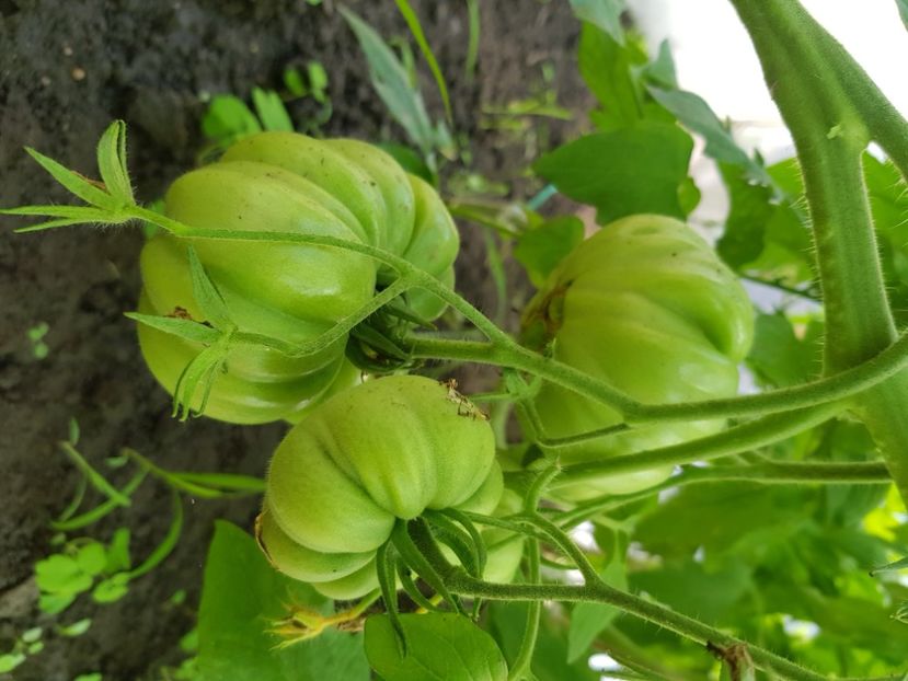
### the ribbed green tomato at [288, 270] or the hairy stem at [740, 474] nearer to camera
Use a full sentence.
Of the ribbed green tomato at [288, 270] and the hairy stem at [740, 474], the one in front from the camera's view is the ribbed green tomato.

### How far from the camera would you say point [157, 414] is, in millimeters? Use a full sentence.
Relative to the camera, point [157, 414] sits at a depth of 461mm.

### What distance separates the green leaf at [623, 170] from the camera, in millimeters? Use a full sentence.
The z-distance from the camera to the green leaf at [623, 170] is 464mm.

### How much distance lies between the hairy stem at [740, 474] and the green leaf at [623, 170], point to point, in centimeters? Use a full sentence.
Measured point to point, the hairy stem at [740, 474] and the green leaf at [623, 170] are 13.1cm apart.

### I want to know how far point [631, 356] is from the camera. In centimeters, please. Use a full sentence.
The camera sees point [631, 356] at a depth of 39.8cm.

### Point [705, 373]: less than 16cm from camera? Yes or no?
no

